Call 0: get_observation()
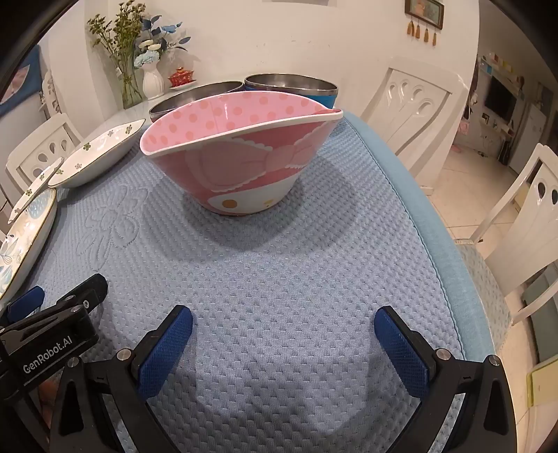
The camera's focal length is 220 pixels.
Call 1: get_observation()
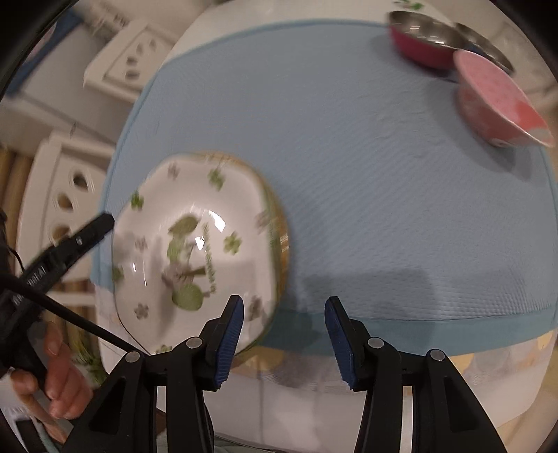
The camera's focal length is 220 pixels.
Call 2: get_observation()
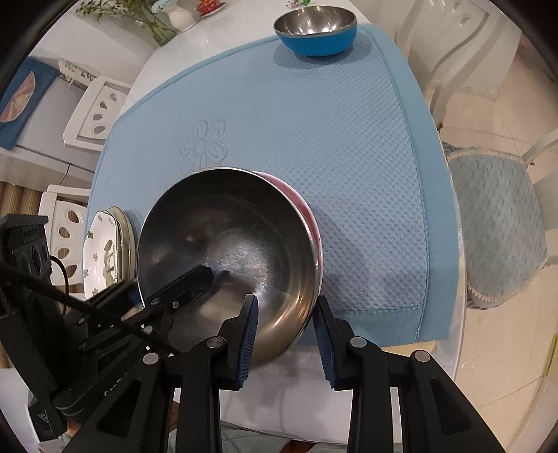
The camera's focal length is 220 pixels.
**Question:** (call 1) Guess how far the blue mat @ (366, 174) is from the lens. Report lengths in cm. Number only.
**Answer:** 15.9

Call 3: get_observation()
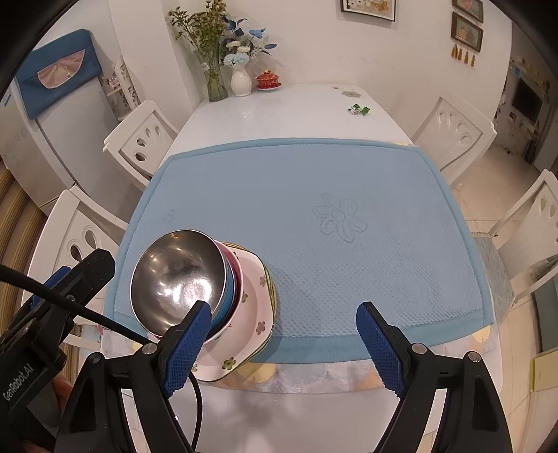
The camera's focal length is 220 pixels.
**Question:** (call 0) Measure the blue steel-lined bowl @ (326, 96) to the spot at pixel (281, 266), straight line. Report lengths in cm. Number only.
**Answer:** 19.8

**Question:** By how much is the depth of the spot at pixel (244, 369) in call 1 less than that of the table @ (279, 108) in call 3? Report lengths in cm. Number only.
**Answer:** 48.8

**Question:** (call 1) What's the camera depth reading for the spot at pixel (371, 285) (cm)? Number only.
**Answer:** 14.9

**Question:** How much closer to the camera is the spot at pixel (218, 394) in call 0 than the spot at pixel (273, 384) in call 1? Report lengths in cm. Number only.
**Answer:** 9.2

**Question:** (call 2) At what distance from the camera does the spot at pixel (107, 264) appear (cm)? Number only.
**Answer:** 29.7

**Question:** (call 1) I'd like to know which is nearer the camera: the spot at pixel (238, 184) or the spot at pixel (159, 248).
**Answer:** spot at pixel (238, 184)

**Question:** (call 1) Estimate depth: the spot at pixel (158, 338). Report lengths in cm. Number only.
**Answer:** 14.6

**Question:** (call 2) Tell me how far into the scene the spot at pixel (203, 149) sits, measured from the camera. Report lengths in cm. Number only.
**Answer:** 26.6

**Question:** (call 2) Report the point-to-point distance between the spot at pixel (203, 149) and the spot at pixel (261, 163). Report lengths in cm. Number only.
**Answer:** 10.1

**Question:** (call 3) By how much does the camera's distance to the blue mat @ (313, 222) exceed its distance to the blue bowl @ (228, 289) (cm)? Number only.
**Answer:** 18.0

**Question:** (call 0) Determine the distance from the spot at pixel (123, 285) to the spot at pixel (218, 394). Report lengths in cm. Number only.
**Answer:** 7.7

